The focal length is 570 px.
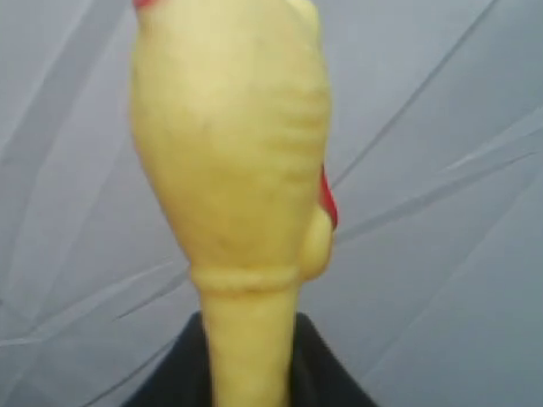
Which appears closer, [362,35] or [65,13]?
[65,13]

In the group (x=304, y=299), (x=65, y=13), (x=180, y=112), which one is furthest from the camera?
(x=304, y=299)

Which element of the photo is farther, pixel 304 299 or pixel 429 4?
pixel 304 299

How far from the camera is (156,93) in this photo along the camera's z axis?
7.9 centimetres

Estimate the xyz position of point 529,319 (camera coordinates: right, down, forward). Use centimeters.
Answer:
(21.0, 9.5, 47.8)

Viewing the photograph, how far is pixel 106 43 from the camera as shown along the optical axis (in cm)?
29.7

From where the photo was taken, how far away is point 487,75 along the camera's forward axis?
0.356 meters

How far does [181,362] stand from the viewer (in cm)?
9.2

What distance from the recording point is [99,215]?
0.344 metres

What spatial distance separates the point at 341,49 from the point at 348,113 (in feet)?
0.130

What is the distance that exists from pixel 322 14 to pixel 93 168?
15.7cm

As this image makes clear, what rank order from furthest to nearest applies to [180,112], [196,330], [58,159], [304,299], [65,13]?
[304,299] > [58,159] > [65,13] > [196,330] > [180,112]

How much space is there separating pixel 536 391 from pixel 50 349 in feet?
1.376

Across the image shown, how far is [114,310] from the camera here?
0.381 metres

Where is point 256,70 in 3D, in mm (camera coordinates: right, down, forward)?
(-2, -18, 79)

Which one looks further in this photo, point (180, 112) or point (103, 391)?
point (103, 391)

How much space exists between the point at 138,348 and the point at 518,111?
30.2 centimetres

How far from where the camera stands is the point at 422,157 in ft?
1.229

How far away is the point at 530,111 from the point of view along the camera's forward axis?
37.8 centimetres

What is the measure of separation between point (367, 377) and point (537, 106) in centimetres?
24.2

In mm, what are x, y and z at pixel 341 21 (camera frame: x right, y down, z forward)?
(39, -101, 318)

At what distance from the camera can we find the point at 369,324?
0.439 meters

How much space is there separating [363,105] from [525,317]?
0.250 m
